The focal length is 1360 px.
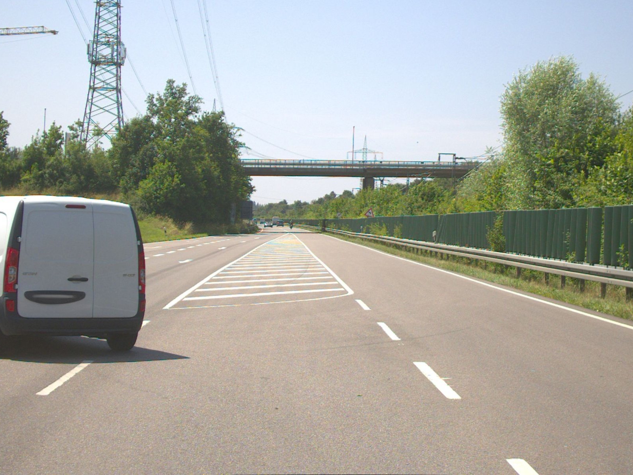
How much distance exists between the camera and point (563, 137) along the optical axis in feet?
151

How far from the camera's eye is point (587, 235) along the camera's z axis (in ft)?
100

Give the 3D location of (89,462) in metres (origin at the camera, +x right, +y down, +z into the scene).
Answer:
(-1.42, 1.39, 8.50)

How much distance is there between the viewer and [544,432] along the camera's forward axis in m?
9.90

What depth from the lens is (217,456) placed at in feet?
29.2

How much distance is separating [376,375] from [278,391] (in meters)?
1.74

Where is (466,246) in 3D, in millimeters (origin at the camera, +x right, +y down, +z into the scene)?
(5437, 304, 49028)

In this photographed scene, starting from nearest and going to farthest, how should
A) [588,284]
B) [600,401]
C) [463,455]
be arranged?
[463,455]
[600,401]
[588,284]

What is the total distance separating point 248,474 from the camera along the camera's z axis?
8170mm

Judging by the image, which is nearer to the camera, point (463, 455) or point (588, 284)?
point (463, 455)

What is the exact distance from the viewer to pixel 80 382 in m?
12.6

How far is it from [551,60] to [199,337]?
3408 cm

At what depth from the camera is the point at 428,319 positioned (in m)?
21.4

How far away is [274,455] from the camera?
8.89 meters

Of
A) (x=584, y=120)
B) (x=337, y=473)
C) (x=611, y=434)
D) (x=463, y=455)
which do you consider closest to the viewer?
(x=337, y=473)

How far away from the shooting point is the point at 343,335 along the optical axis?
1827 cm

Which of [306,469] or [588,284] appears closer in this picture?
[306,469]

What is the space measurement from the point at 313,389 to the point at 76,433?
3.02 metres

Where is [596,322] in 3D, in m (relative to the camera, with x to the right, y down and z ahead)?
(4.41, 1.32, 21.30)

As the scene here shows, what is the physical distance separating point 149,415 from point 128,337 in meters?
4.56

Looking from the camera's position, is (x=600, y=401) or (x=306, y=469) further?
(x=600, y=401)

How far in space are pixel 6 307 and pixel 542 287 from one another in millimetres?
18689

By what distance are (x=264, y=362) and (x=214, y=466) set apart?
605 centimetres
